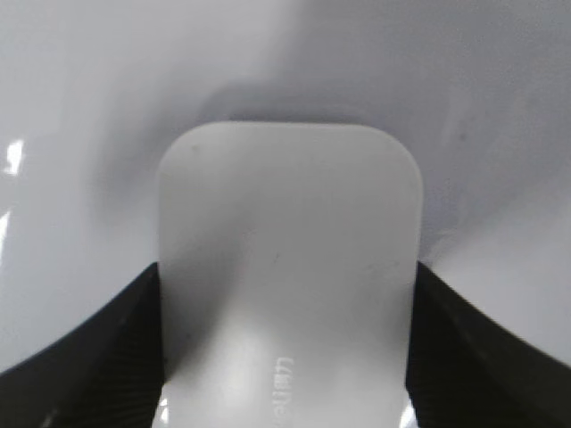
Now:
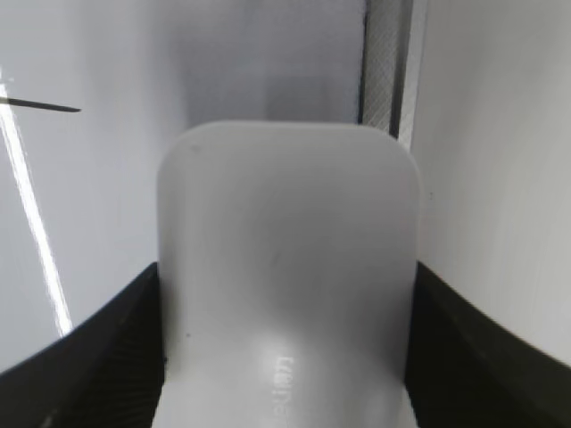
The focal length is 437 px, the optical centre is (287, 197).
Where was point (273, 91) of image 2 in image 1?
out of view
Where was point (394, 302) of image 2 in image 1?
moved
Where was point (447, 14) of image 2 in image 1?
out of view
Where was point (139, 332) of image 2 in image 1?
on the gripper
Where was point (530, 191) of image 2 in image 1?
out of view
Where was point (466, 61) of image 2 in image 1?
out of view
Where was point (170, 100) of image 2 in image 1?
out of view
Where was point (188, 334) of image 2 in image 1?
moved
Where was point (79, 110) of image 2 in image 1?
out of view
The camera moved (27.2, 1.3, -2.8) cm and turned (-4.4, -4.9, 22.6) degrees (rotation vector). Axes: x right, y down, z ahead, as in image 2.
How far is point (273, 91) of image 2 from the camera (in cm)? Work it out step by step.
In image 1: out of view, so can't triangulate
Depth ~ 15.0 cm
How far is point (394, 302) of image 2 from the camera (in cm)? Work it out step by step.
In image 1: it moved, so can't triangulate
Depth ~ 10.3 cm
